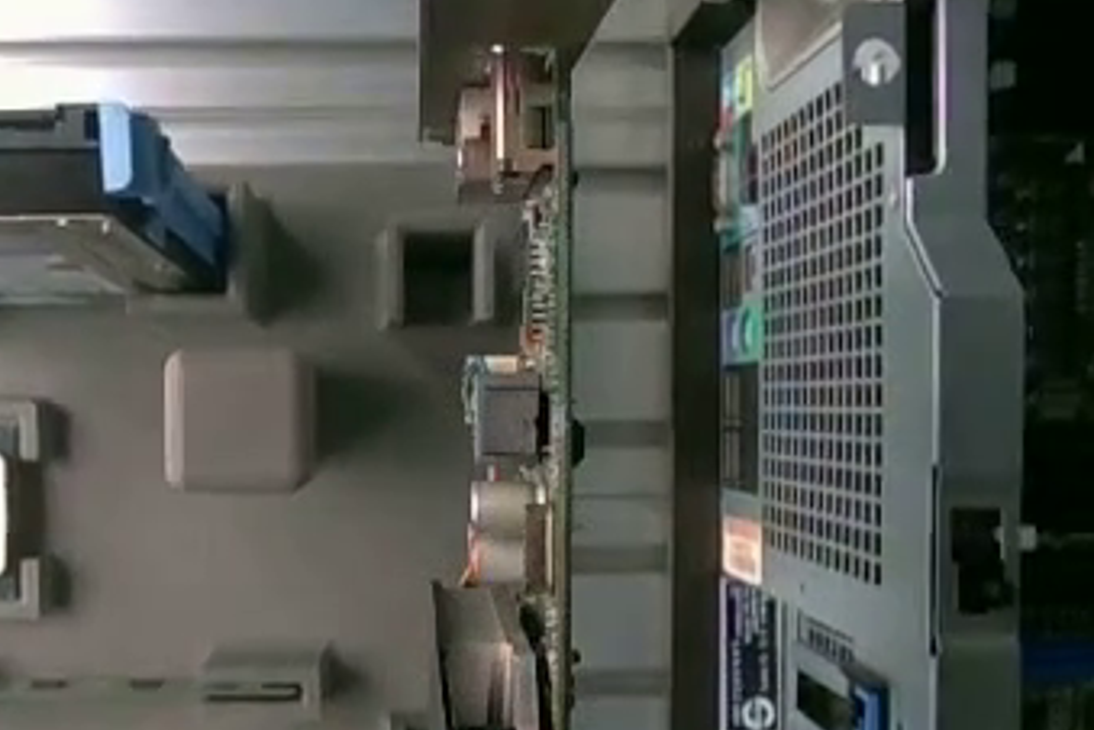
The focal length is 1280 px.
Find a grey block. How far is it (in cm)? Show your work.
Position in the image: (237, 405)
Edge pixels: (166, 419), (314, 419)
Apparent size = 314 - 166 = 148 px
True size: about 3.0 cm
Depth = focal length * true size / apparent size = 1280 * 3.0 / 148 = 25.9 cm
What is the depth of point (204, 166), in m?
0.39
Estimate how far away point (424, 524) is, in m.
0.40
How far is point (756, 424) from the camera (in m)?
0.35
